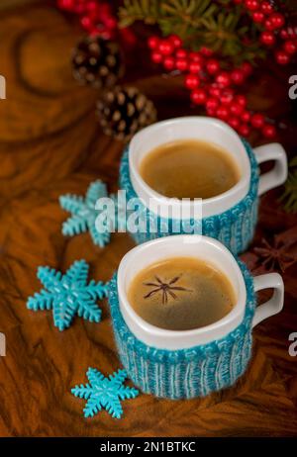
Q1. Would you say the blue knitted mug cozy near column 185, row 361 or the pine cone near column 125, row 112 is farther from the camera? Format: JSON
A1. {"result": "pine cone"}

Q2. I need the actual distance from the spot at column 108, row 104 to the red berry cluster near column 211, row 83, not the on-screen one. Use m. Format: JSON
A2. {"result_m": 0.079}

Q3. In this picture, how far from the camera is the white ceramic mug near column 210, row 256 (m)? Format: JSON
A3. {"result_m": 0.794}

Q4. If I'm looking through this camera, how far away is the spot at column 106, row 33 (m)? Format: JSON
A4. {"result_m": 0.988}

Q5. whats closer to the camera the spot at column 108, row 104 or the star anise on coffee near column 165, row 289
Format: JSON
A5. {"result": "star anise on coffee near column 165, row 289"}

Q6. please estimate depth for the teal snowflake ornament near column 68, row 295
Use m. Format: JSON
A6. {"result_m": 0.835}

